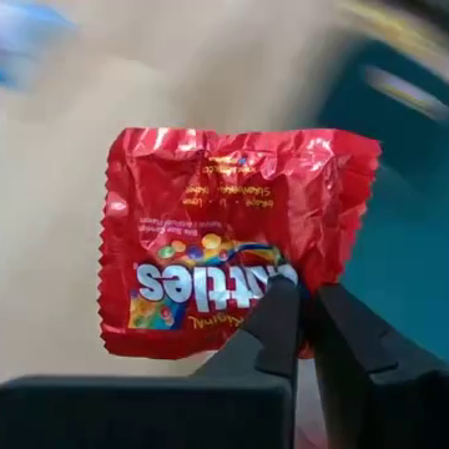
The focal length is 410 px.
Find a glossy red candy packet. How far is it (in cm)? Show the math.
Pixel: (228, 250)
Endpoints: (102, 242), (352, 244)
Size in pixels = √((352 − 102)² + (244 − 242)²) = 250 px
Physical size ≈ 6.6 cm
Distance = focal length × physical size / size in pixels = 410 × 6.6 / 250 = 10.8 cm
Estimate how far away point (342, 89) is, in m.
0.38
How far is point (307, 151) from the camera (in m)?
0.11
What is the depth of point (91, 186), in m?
0.34
